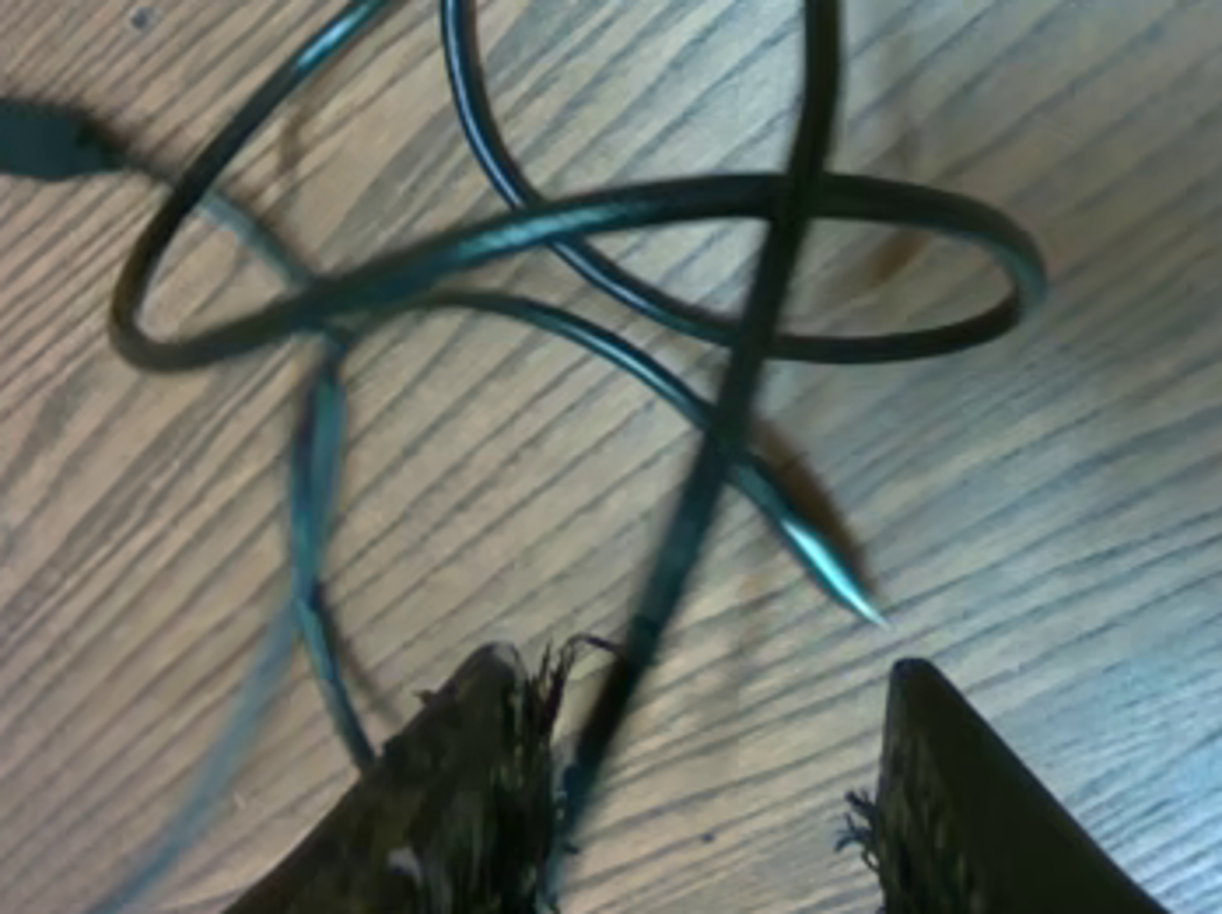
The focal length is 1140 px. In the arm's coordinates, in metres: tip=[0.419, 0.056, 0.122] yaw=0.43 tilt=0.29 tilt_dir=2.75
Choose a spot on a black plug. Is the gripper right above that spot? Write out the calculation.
Black plug: at (33, 141)
Going straight down, the gripper lands at: (864, 336)
Gap right in the image ≈ -0.184 m
Gap up in the image ≈ 0.033 m
Image right, in the arm's axes = (cos(yaw), sin(yaw)) = (cos(0.43), sin(0.43)) = (0.909, 0.417)
Image up, in the arm's axes = (-sin(yaw), cos(yaw)) = (-0.417, 0.909)
Move = gap right · image right + gap up · image up = -0.184 · (0.909, 0.417) + 0.033 · (-0.417, 0.909) = (-0.181, -0.047) m
Target = tip + move = (0.419, 0.056) + (-0.181, -0.047) = (0.238, 0.009) m
Length of the move = √((-0.181)² + (-0.047)²) = 0.187 m
Lined up (within 0.02 m)? 0.187 ≥ 0.02, so no
